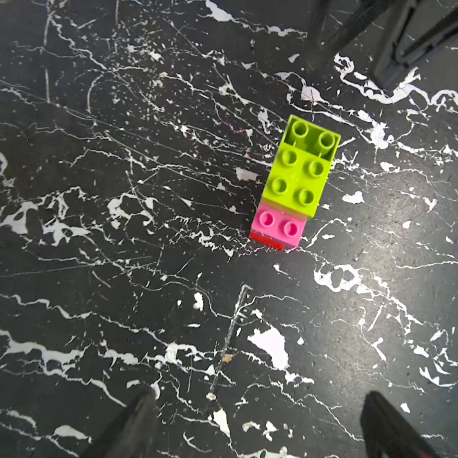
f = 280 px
camera-to-lime green brick at pixel (308, 146) distance (centimeters): 17
the lime green brick at pixel (308, 146) width across (centimeters): 3
the lime green brick at pixel (308, 146) longest dimension (centimeters): 5
the pink brick at pixel (276, 224) to the lime green brick at pixel (308, 146) dist (centimeters): 5
